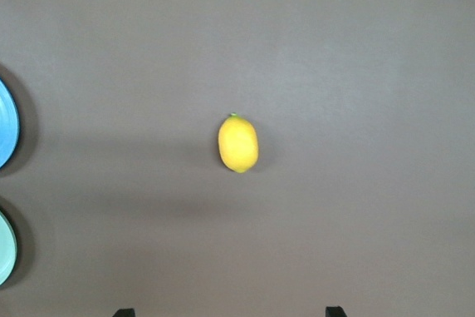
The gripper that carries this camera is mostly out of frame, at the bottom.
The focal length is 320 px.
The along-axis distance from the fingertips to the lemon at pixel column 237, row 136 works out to 335 mm.
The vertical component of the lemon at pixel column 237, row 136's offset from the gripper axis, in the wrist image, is 108 mm up.
